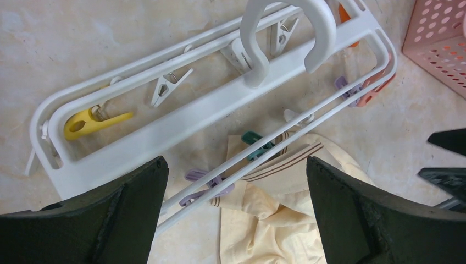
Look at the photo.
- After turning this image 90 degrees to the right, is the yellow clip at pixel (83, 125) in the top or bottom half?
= top
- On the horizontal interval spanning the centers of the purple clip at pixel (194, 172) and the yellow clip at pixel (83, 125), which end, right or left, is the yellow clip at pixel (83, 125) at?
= left
